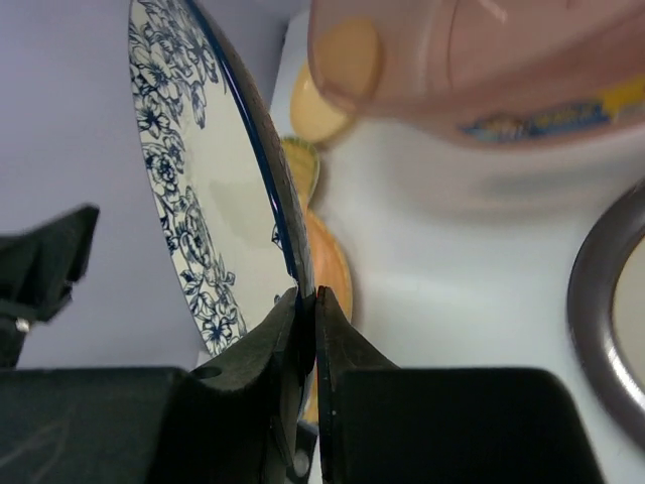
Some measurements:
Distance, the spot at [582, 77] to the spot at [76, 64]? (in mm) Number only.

734

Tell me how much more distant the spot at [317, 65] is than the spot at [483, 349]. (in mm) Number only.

56

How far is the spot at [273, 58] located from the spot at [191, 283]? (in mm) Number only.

778

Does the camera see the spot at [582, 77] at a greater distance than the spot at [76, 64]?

No.

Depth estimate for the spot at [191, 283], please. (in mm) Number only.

260

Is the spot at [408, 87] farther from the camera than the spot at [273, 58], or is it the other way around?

spot at [273, 58]

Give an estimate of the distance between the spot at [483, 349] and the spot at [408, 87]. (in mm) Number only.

336

